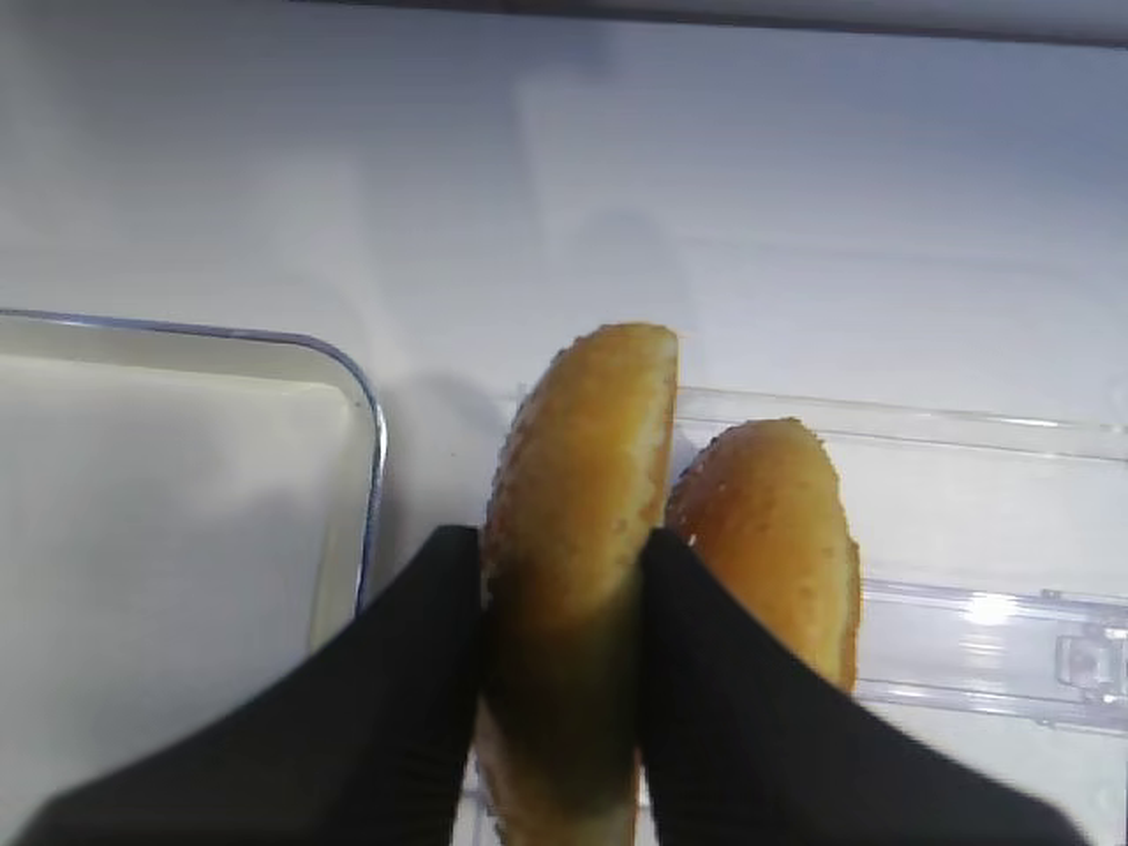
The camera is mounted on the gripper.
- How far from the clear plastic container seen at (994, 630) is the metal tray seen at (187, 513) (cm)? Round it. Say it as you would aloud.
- twenty-four centimetres
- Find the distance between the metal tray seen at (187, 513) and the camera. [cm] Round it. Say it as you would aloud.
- twenty-seven centimetres
